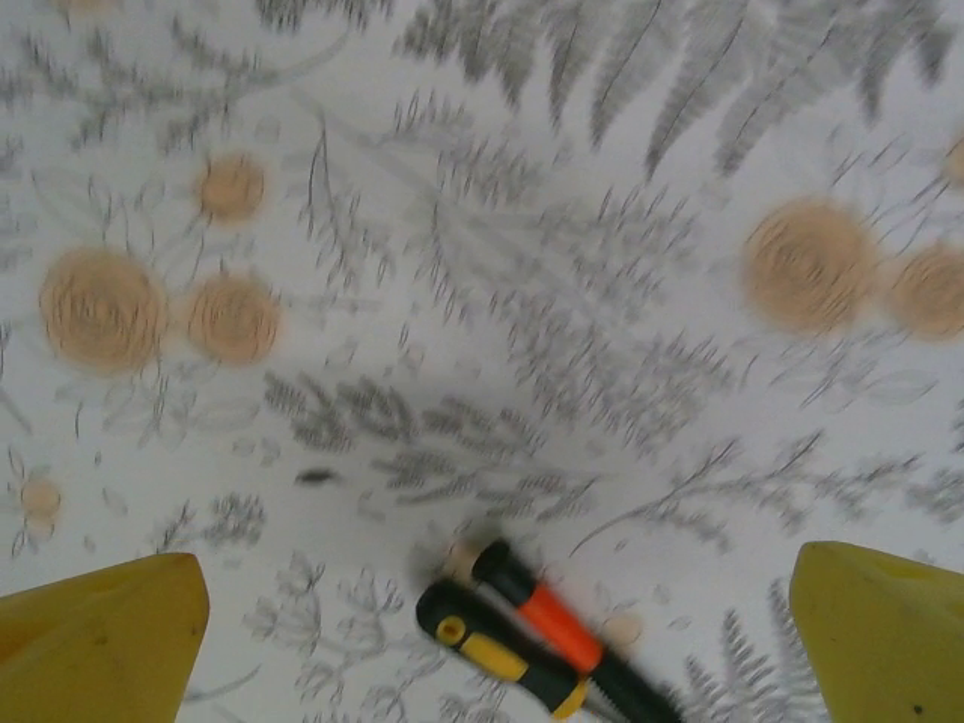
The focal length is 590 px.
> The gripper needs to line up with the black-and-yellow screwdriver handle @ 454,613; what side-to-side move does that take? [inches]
Estimate: 0.5 in to the left.
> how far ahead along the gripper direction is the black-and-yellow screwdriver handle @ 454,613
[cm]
The black-and-yellow screwdriver handle @ 454,613: 5.7 cm.
